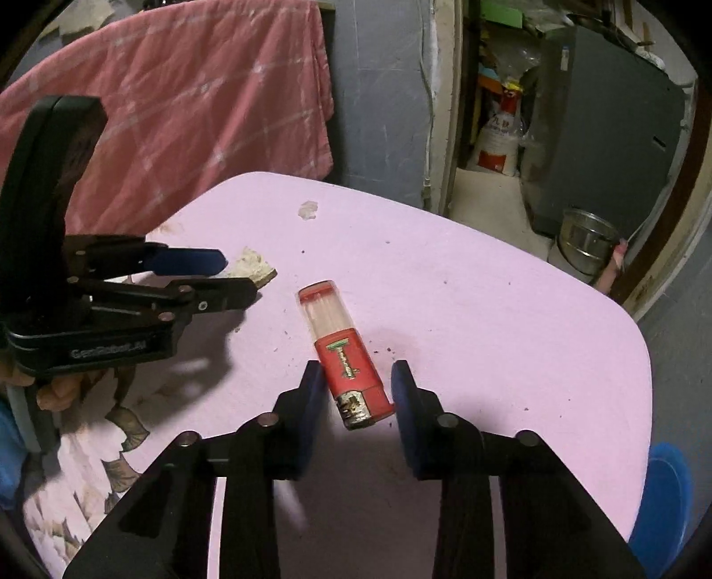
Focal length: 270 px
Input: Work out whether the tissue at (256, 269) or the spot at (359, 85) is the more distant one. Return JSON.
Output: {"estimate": "spot at (359, 85)"}
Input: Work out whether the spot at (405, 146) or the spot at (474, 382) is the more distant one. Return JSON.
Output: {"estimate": "spot at (405, 146)"}
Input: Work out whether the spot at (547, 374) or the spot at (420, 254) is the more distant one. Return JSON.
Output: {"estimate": "spot at (420, 254)"}
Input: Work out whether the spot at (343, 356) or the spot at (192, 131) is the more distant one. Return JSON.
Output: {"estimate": "spot at (192, 131)"}
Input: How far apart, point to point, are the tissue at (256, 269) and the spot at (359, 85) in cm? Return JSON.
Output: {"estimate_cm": 55}
